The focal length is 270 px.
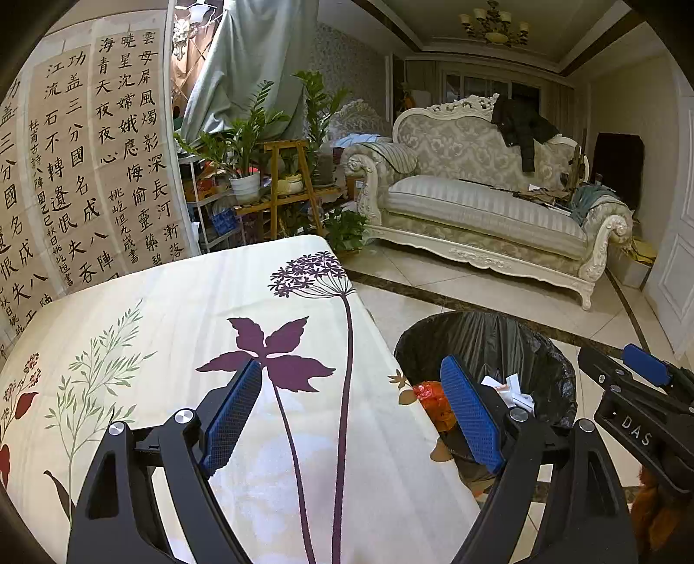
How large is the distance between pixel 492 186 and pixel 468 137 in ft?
1.37

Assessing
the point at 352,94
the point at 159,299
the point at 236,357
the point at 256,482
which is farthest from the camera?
the point at 352,94

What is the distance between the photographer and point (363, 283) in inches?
58.07

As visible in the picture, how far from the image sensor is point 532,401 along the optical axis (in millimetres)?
313

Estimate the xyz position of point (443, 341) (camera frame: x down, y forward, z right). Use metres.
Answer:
(0.083, 0.416, 0.154)

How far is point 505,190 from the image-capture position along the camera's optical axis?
149.4 cm

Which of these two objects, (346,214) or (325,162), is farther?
(346,214)

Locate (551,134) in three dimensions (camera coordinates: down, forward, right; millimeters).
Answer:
(-1213, 1342, 1553)

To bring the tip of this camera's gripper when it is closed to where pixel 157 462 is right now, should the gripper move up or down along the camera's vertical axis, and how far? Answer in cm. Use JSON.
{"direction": "down", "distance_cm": 1.9}

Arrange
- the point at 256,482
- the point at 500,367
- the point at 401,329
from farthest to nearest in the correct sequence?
the point at 401,329, the point at 500,367, the point at 256,482

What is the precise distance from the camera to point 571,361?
0.91 metres

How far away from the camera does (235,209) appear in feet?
3.66

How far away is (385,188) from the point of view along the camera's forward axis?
153.0 centimetres

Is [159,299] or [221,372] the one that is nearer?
[221,372]

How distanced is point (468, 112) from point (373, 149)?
992 millimetres

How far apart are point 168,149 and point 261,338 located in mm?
1004

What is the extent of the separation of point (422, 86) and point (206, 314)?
577.1 cm

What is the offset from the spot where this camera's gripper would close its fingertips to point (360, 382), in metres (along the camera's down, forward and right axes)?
(0.044, 0.092, 0.009)

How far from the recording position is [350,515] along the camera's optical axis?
0.13 meters

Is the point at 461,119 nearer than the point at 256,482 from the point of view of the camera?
No

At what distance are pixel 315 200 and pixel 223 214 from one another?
21.47 inches

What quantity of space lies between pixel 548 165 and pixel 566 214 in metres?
0.57

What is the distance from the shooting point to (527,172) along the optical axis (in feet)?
4.86

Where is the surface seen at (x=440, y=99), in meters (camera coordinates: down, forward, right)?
(-3.782, 4.022, 1.784)

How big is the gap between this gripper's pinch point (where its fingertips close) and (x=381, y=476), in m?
0.10

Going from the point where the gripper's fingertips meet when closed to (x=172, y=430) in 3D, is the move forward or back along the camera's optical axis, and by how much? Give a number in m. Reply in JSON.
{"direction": "back", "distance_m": 0.072}

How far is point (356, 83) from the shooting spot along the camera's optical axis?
9.857 ft
